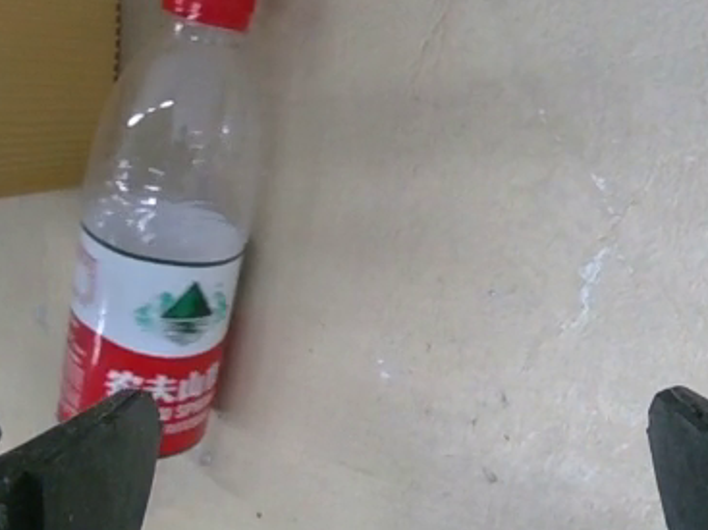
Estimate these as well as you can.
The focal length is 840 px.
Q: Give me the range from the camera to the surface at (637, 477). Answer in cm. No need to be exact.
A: Estimated at 25 cm.
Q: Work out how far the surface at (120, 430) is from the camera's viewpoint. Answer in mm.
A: Close to 131 mm.
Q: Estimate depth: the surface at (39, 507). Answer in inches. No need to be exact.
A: It's roughly 4 in from the lens.
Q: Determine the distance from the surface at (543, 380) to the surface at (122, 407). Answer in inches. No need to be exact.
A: It comes to 7 in.
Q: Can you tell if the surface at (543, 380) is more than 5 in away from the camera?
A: yes
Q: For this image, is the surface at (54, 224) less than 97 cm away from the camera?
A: yes
